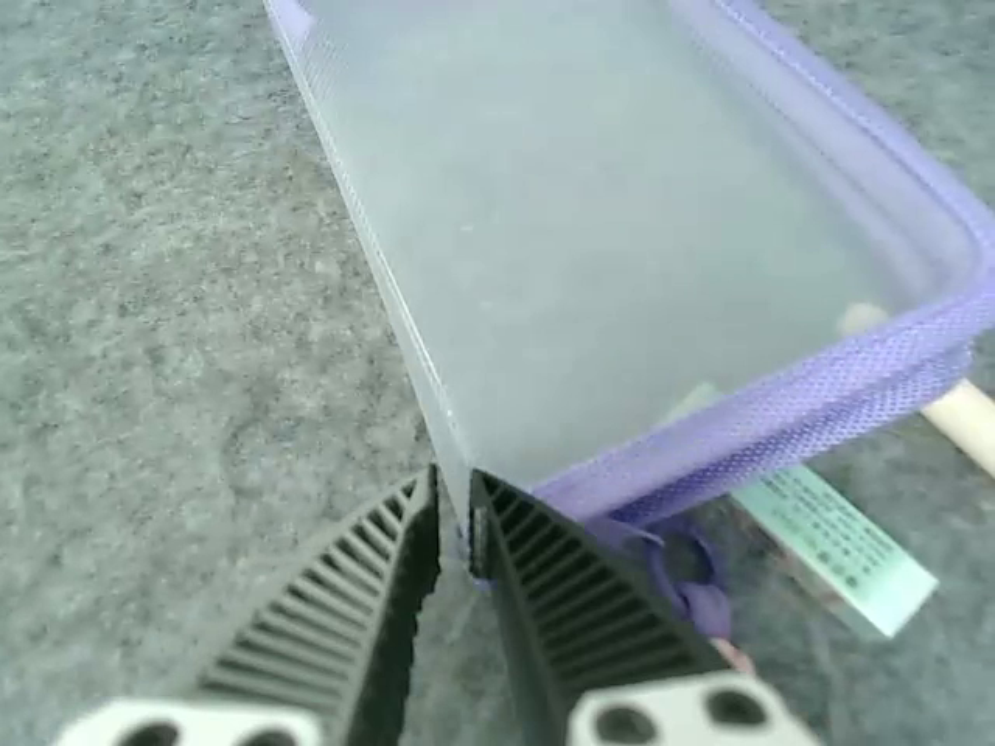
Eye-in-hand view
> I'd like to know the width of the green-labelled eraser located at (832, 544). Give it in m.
0.020 metres
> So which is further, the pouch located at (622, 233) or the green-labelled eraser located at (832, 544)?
The pouch
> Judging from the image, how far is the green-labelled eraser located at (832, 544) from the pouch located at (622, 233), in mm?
95 millimetres
